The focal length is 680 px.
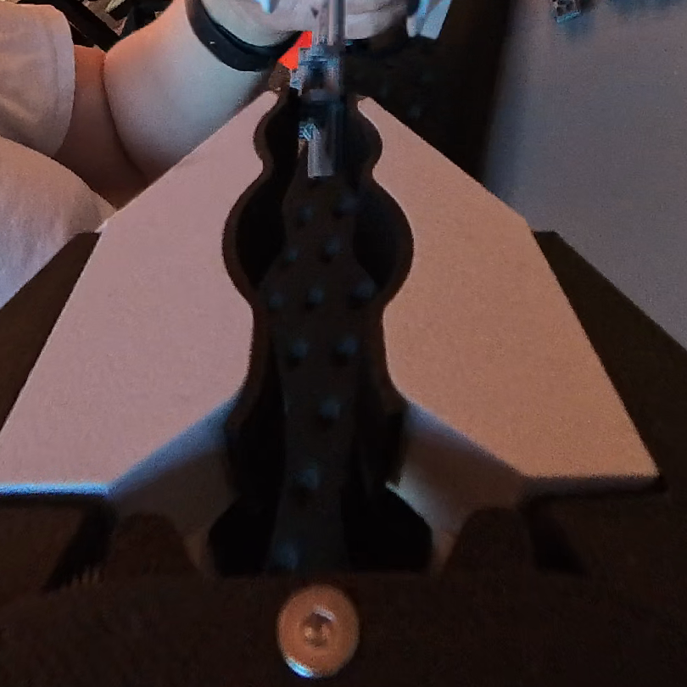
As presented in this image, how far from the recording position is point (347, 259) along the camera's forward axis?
0.259 m

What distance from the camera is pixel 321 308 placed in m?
0.256

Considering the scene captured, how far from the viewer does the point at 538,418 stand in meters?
0.075

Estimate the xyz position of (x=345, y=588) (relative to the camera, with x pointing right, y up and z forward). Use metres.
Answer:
(0.000, -0.017, 0.060)

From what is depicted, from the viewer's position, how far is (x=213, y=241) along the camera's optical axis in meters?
0.092

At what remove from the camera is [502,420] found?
74 millimetres

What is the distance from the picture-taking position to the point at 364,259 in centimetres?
11.4

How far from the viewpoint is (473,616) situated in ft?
0.193

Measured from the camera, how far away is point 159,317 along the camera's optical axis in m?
0.083

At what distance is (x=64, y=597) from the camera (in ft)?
0.194
